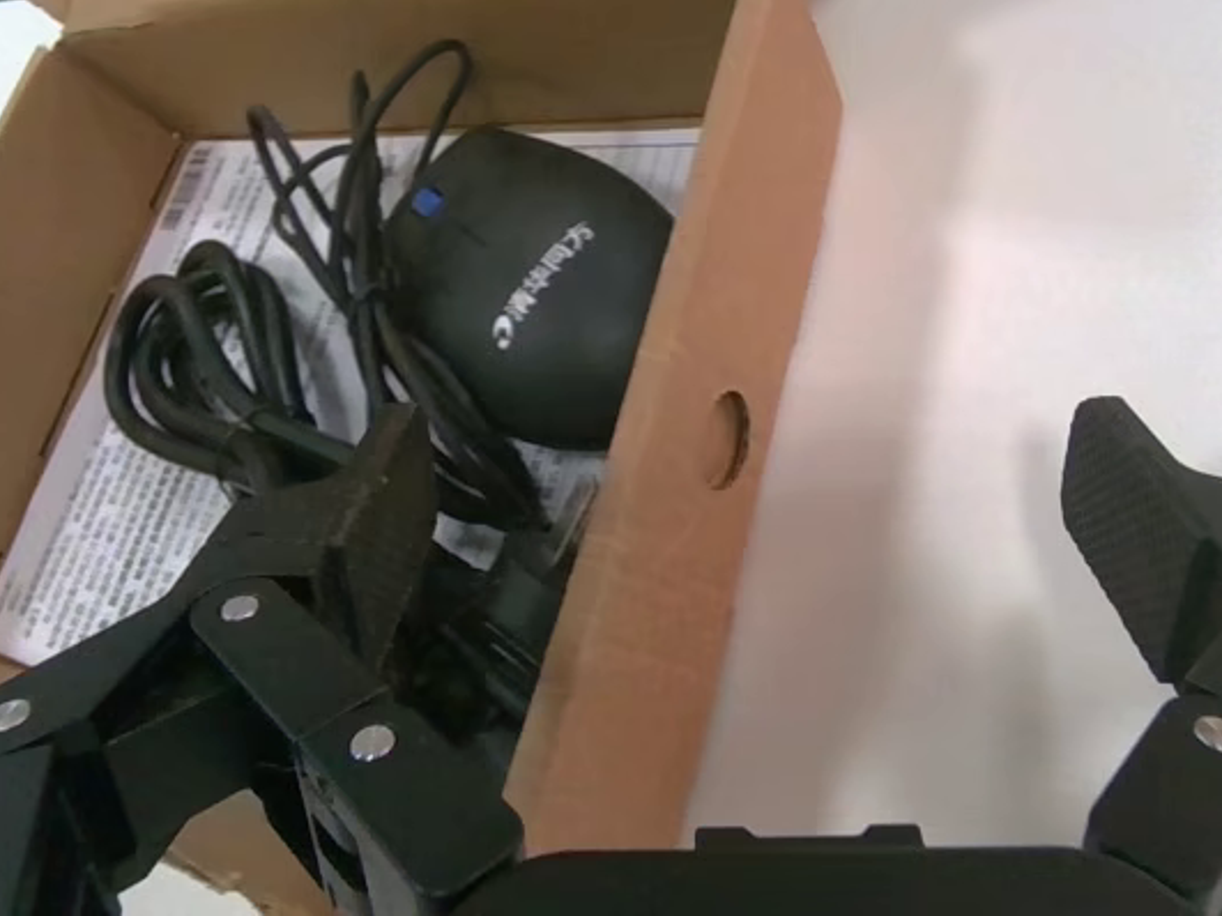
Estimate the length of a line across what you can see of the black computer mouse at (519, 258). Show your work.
Actual size ~ 5.5 cm
Edges: (476, 402), (554, 144)
Size in the image = sqrt((554 - 476)**2 + (402 - 144)**2) = 270 px
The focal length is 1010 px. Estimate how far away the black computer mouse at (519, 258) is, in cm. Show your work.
Depth = focal length * actual size / size in the image = 1010 * 5.5 / 270 = 20.6 cm
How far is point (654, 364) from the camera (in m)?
0.15
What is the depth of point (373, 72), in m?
0.25
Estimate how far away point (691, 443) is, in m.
0.16
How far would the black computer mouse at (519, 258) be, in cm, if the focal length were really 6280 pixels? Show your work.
Depth = focal length * actual size / size in the image = 6280 * 5.5 / 270 = 127.9 cm
